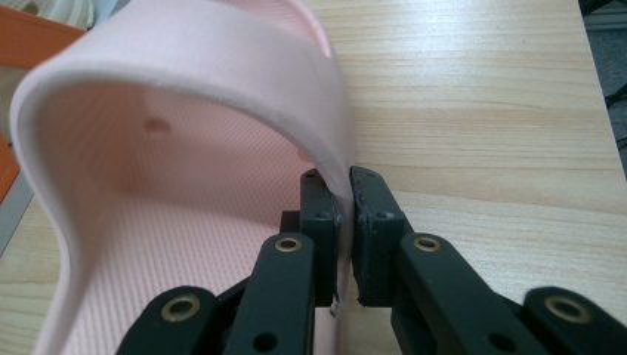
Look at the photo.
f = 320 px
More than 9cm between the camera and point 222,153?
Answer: yes
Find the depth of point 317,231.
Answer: 0.078m
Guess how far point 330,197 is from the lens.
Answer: 0.091m
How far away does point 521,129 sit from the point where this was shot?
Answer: 0.152m
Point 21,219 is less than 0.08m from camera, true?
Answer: no
